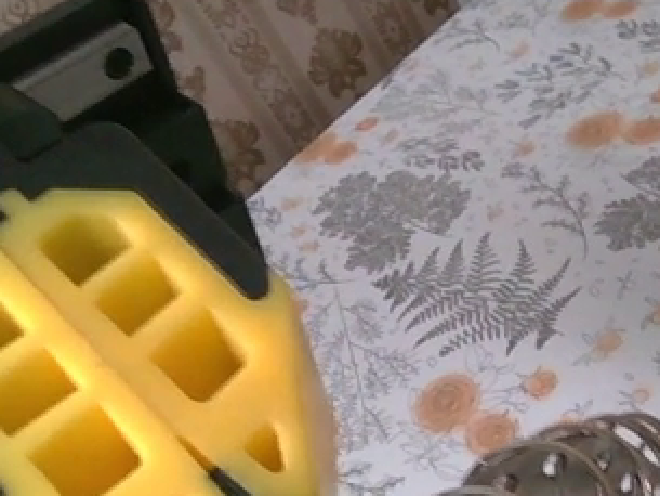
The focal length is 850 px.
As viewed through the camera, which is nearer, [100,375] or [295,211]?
[100,375]

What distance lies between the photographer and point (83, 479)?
4.23 inches

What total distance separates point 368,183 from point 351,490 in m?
0.30

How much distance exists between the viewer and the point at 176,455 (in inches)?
4.11

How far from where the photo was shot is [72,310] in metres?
0.11

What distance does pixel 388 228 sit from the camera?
640 mm

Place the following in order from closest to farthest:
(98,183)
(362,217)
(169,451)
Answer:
(169,451) → (98,183) → (362,217)

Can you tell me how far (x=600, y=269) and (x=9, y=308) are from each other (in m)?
0.43

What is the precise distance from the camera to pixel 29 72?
151mm

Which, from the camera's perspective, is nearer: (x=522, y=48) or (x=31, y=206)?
(x=31, y=206)

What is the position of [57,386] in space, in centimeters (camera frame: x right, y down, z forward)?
(-3.6, 1.8, 11.3)

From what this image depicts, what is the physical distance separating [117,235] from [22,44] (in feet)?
0.16

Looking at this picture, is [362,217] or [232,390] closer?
[232,390]

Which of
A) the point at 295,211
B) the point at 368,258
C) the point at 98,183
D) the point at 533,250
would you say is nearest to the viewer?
the point at 98,183

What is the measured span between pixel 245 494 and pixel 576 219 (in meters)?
0.47

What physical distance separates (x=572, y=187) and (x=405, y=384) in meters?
0.18

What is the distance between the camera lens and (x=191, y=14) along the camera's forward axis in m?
0.78

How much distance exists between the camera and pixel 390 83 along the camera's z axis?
0.81 metres

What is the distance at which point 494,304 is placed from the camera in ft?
1.71

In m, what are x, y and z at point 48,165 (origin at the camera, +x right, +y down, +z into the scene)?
(-0.040, -0.012, 0.126)

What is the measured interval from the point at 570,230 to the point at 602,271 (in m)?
0.05

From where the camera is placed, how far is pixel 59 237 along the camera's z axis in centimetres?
12.1

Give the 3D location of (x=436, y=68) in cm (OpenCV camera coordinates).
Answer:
(9.9, -16.5, 78.6)
